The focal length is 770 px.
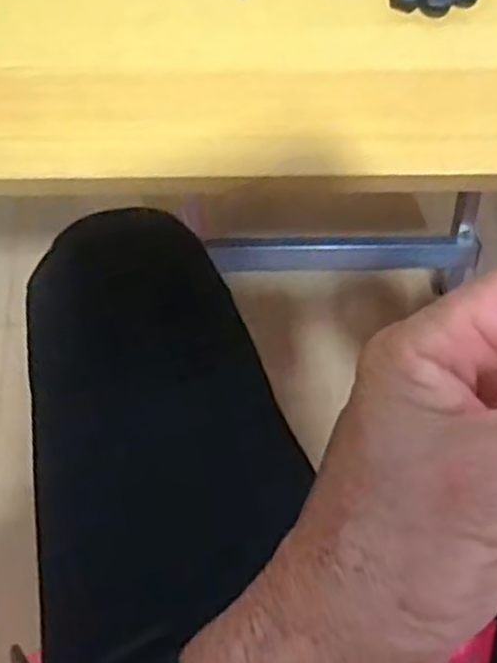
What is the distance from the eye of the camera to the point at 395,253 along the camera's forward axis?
76.5 cm

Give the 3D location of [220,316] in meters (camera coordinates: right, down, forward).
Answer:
(-0.016, -0.009, 0.438)

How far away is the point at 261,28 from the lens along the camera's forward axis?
12.11 inches

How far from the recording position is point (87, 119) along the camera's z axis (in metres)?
0.30

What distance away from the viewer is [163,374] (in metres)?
0.43

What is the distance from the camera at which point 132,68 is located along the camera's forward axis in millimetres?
306

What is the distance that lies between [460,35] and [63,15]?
0.17 m

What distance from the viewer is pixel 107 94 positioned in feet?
0.99

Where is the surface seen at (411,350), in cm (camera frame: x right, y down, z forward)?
(4.0, 0.5, 18.9)

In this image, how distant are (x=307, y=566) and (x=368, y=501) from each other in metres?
0.02

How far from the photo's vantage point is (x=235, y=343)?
43.7cm

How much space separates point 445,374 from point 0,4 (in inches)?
9.70

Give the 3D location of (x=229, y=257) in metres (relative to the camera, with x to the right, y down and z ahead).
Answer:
(-0.019, -0.077, 0.801)

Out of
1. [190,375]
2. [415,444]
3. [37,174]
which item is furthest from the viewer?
[190,375]

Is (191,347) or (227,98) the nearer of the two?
(227,98)

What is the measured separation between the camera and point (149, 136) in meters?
0.30

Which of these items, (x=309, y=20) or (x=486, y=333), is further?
(x=309, y=20)

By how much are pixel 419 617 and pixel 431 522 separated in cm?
2.0

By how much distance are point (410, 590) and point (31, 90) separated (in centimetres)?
23.7

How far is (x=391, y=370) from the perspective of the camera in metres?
0.19

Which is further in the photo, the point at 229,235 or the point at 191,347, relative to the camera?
the point at 229,235

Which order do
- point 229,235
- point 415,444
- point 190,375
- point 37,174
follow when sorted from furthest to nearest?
point 229,235 > point 190,375 > point 37,174 > point 415,444

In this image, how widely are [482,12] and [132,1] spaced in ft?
0.48
